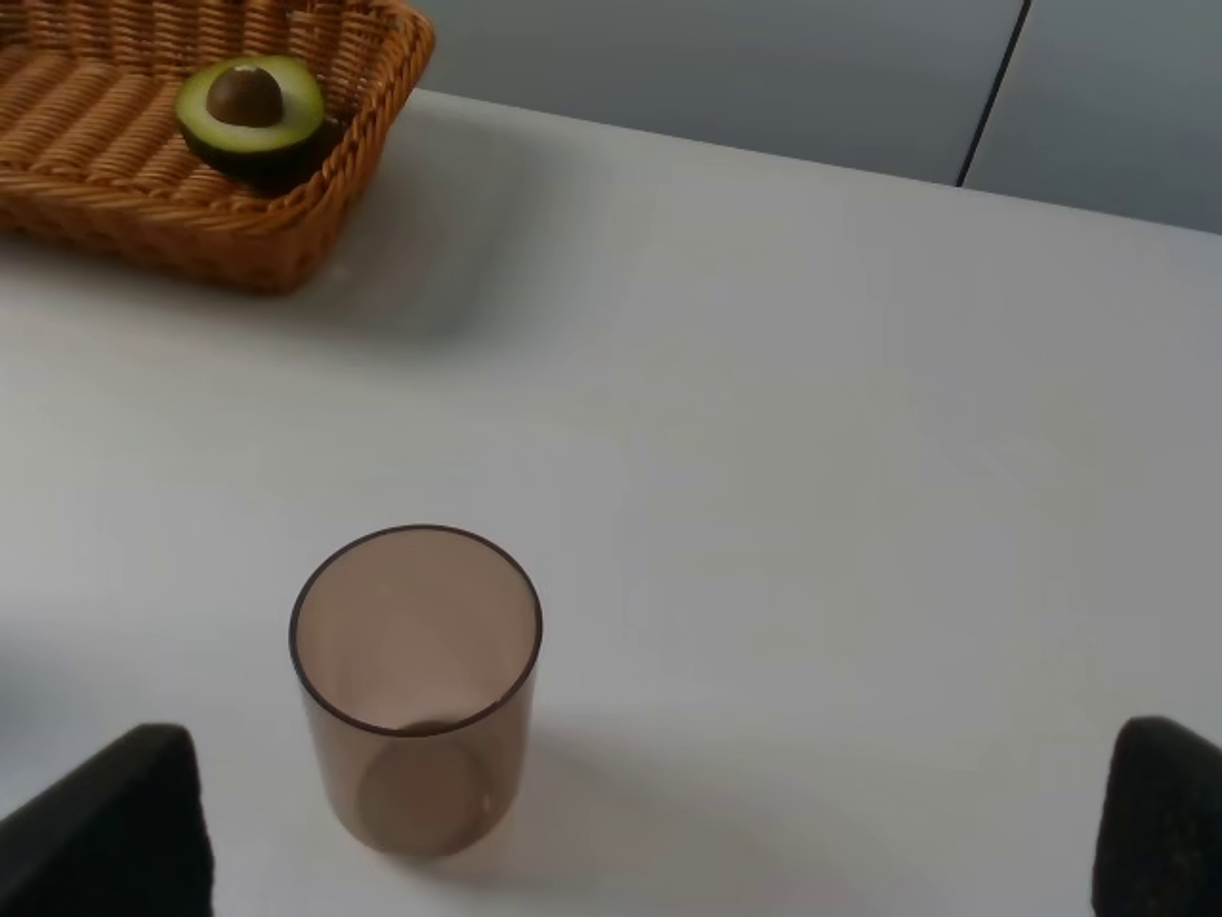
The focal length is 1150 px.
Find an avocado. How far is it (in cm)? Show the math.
Location: (252, 113)
Edges: (185, 140), (323, 108)
Size in the image = sqrt((323 - 185)^2 + (140 - 108)^2) = 142 px
Physical size ≈ 6.5 cm
Distance from the camera = focal length * physical size / size in the image = 1150 * 6.5 / 142 = 52.6 cm
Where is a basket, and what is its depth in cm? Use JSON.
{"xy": [73, 195], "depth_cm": 47.5}
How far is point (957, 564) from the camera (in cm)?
47.0
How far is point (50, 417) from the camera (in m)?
0.475
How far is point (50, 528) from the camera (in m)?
0.440
